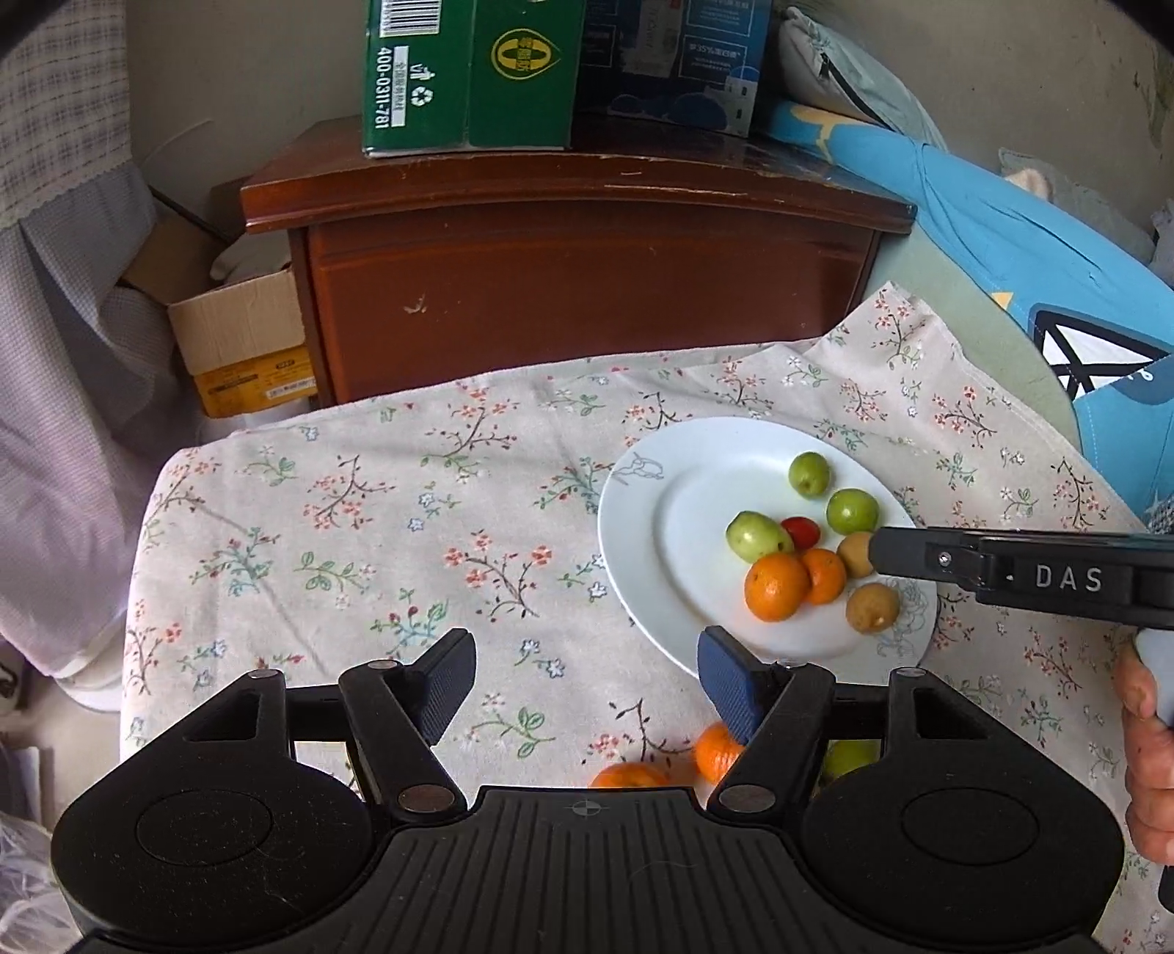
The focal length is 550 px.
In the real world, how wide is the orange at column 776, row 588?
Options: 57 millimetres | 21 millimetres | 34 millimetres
34 millimetres
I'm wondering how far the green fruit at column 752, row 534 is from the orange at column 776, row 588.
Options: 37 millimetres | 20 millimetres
37 millimetres
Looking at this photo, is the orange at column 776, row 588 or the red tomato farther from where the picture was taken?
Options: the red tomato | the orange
the red tomato
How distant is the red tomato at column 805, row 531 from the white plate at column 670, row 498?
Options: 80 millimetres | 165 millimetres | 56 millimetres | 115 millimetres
80 millimetres
